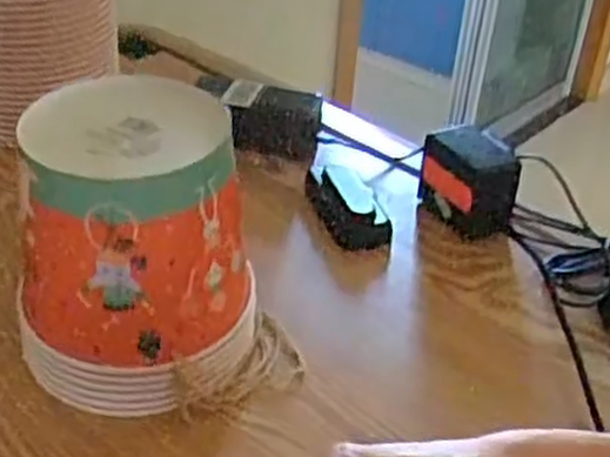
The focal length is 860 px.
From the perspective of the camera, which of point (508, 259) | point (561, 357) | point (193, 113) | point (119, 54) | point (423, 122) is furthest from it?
point (423, 122)

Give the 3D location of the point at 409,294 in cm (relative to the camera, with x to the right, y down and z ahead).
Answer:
(8.3, 5.2, 69.0)

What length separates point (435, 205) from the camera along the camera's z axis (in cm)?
78.9

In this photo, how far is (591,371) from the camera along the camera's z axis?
62.2 cm

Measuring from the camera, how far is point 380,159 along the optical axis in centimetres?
83.0

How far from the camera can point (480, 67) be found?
251.4 cm

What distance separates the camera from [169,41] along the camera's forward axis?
1.086 meters

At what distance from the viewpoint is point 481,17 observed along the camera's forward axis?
2.365 meters

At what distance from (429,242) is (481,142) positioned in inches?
3.70

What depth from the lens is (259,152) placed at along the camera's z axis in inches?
31.53

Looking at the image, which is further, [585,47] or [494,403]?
[585,47]

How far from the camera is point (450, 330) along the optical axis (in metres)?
0.655

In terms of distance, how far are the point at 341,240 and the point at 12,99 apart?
0.532 metres

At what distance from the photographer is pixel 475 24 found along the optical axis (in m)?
2.382

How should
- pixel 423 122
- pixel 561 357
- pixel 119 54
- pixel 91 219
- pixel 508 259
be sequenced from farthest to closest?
pixel 423 122, pixel 119 54, pixel 508 259, pixel 561 357, pixel 91 219

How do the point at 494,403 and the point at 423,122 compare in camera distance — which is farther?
the point at 423,122

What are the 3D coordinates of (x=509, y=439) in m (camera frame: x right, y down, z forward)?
(0.092, 0.095, 0.391)

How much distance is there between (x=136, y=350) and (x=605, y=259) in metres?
0.388

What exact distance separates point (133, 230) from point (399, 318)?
25.1 centimetres

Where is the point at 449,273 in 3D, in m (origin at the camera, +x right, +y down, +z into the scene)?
(0.118, 0.036, 0.709)

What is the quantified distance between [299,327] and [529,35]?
204.1 cm

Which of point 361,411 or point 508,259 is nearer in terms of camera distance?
point 361,411

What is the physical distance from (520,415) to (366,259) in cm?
19.0
